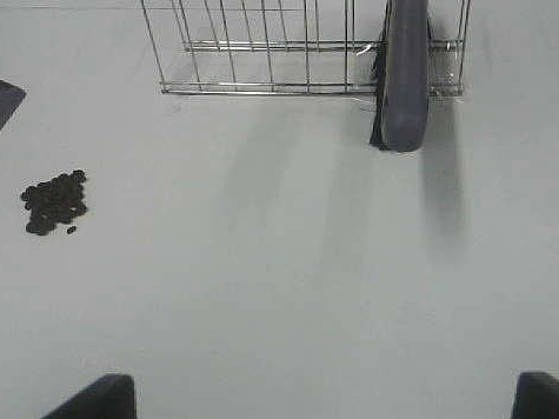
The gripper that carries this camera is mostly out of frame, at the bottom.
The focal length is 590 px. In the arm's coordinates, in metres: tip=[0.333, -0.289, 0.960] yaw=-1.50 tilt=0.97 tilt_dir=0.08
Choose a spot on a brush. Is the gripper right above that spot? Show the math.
Brush: at (405, 82)
Spot straight below the gripper: below the image
Error right in the image ≈ 0.055 m
Error up in the image ≈ 0.253 m
Image right, in the arm's axes = (cos(yaw), sin(yaw)) = (cos(-1.50), sin(-1.50)) = (0.071, -0.997)
Image up, in the arm's axes = (-sin(yaw), cos(yaw)) = (0.997, 0.071)
Move = error right · image right + error up · image up = 0.055 · (0.071, -0.997) + 0.253 · (0.997, 0.071) = (0.256, -0.037) m
Goal = tip + move = (0.333, -0.289) + (0.256, -0.037) = (0.589, -0.326) m
Length of the move = √(0.256² + (-0.037)²) = 0.259 m
Lined up (within 0.02 m)? 0.259 ≥ 0.02, so no
